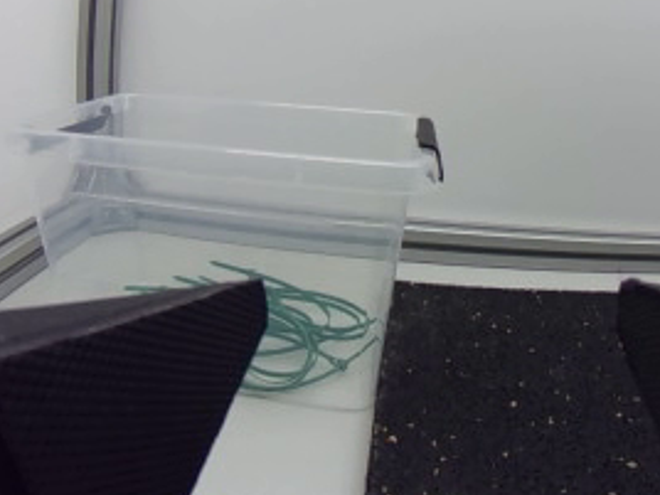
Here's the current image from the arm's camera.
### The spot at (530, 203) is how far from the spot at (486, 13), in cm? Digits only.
22

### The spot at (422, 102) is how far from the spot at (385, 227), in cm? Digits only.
34

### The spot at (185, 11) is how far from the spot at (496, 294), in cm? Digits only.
46

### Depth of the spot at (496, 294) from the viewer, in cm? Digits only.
50

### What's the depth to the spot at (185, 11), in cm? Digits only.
60

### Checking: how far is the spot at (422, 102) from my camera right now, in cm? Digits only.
59

